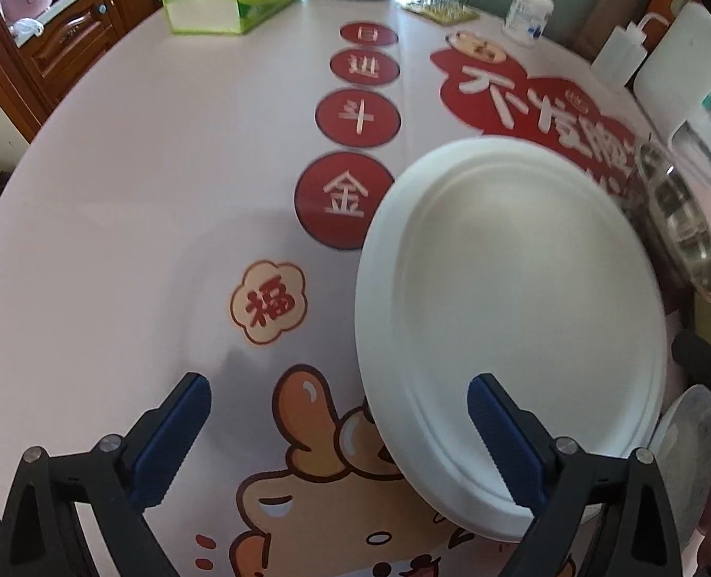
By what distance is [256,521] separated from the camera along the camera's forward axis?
10.9cm

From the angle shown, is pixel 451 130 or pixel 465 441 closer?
pixel 465 441

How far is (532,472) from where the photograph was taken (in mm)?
64

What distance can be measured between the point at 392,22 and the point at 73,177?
12.94 inches

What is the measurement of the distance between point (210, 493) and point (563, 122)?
38.0cm

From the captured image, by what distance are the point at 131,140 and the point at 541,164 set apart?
0.279 metres

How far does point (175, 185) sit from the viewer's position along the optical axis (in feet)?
0.514

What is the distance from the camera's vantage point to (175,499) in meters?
0.106

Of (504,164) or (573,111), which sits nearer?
(504,164)

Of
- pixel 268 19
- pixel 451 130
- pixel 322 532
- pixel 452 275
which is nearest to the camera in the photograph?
pixel 322 532

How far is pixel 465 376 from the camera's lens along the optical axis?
0.141m

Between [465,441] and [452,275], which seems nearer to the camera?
[465,441]

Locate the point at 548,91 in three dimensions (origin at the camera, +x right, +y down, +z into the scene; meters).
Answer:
(0.206, -0.204, 0.244)

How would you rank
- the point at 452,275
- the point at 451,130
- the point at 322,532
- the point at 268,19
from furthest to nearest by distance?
the point at 268,19 > the point at 451,130 > the point at 452,275 > the point at 322,532

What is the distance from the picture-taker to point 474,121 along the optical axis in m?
0.201

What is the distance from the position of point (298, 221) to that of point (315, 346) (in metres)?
0.063

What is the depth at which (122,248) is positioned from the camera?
141 millimetres

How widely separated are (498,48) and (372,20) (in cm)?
14.6

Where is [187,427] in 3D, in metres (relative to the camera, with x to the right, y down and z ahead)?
(-0.055, 0.046, 0.088)

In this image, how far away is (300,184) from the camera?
0.164 m

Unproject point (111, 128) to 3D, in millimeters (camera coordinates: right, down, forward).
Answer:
(-183, -123, 168)

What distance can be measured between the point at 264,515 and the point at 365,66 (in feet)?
0.973

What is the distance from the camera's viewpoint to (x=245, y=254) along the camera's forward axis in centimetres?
14.8
